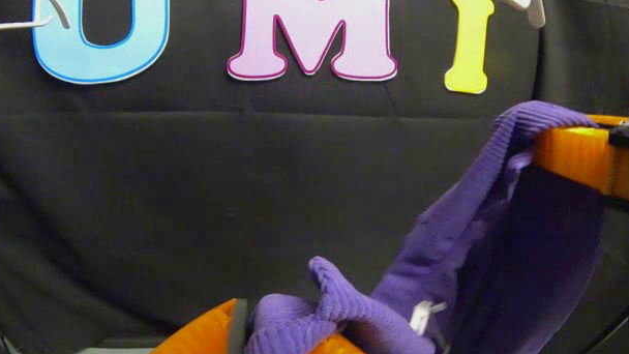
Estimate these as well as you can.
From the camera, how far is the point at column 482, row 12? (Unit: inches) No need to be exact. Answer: The depth of the point at column 482, row 12 is 25 inches.
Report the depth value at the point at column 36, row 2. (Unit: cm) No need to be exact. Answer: In this image, the depth of the point at column 36, row 2 is roughly 36 centimetres.
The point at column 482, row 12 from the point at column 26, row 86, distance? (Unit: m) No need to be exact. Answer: In the real scene, the point at column 482, row 12 and the point at column 26, row 86 are separated by 1.02 metres, point to point.
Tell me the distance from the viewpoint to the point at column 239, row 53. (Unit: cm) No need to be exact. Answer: The point at column 239, row 53 lies at roughly 53 centimetres from the camera.
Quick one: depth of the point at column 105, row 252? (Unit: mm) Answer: Measured from the camera, the point at column 105, row 252 is 626 millimetres away.
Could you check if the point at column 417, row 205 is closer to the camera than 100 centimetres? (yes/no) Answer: yes
